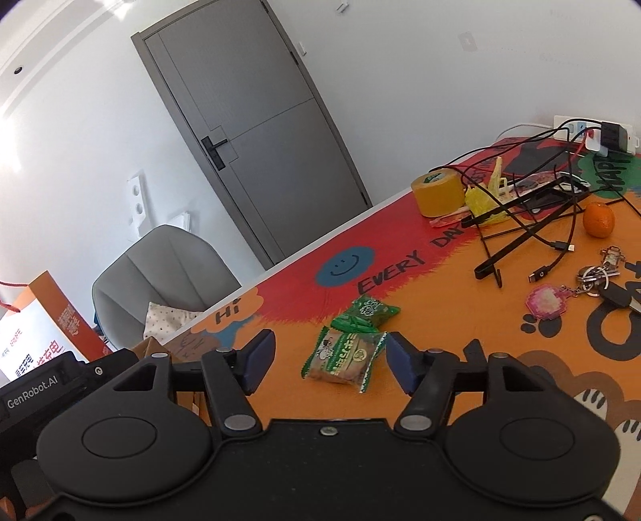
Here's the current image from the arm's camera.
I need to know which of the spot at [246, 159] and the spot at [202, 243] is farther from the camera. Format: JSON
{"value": "spot at [246, 159]"}
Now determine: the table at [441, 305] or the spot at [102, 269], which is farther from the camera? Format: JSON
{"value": "spot at [102, 269]"}
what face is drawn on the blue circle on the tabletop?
A smiley face
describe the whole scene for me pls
A robot gripper is in the foreground, facing a colorful cartoon-print tabletop with snack packets, a roll of tape, keys, a small orange ball-like item and a tangle of black cables. Behind it are a grey chair, white walls and a closed grey door. The view is tilted.
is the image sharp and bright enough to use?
Yes, it's brightly lit and mostly sharp.
